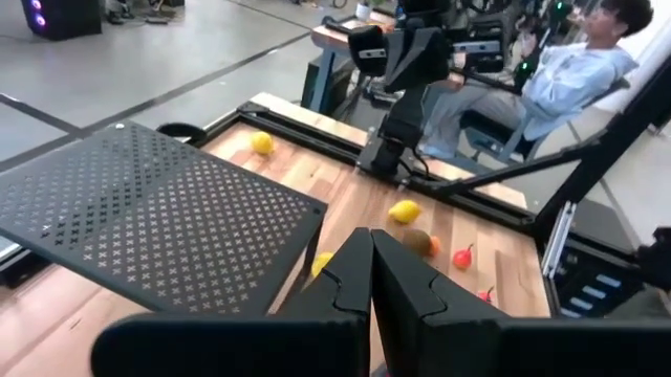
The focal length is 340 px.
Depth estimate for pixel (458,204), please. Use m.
0.755 m.
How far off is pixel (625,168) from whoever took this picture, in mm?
3345 mm.
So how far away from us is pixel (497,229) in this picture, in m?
0.733 m.
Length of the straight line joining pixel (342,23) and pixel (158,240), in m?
1.886 m.
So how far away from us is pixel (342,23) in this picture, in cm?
192.5 cm.
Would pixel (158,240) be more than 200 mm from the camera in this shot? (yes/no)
Yes.
